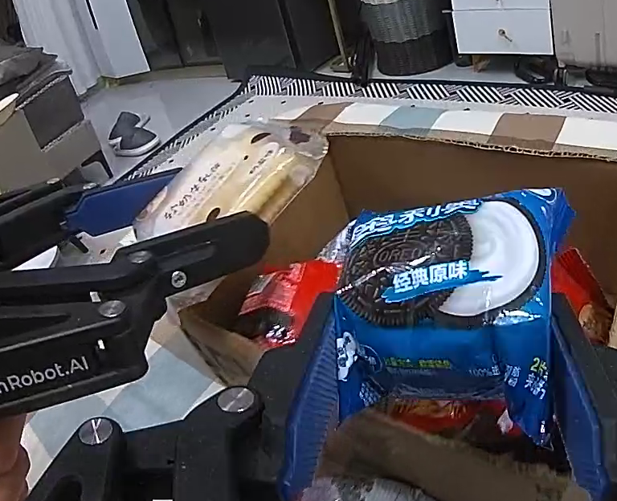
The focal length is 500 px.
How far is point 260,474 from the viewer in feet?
0.24

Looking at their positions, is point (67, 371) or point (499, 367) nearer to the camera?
point (499, 367)

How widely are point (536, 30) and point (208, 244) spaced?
1.81 metres

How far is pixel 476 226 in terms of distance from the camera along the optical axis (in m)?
0.11

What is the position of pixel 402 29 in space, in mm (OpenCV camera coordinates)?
(376, -957, 1959)

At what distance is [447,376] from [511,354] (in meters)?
0.02

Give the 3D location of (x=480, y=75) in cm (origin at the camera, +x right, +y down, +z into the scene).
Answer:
(70.2, -73.6, 188.0)

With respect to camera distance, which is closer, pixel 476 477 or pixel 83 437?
pixel 83 437

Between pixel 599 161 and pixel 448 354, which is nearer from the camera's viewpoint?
pixel 448 354

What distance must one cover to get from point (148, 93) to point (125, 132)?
0.80m

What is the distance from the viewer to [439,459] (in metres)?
0.17

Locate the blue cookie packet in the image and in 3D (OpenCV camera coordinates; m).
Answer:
(447,299), at (0.029, 0.011, 0.102)

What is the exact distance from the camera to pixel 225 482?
0.07 metres

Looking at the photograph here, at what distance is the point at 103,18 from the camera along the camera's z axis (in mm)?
3210

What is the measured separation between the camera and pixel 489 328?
0.313 feet

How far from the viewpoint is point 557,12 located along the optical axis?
1452 millimetres

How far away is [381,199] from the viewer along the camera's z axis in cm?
34.1

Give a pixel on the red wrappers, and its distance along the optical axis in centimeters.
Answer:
(282, 299), 24.0 centimeters

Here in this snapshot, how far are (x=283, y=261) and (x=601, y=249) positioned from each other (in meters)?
0.20
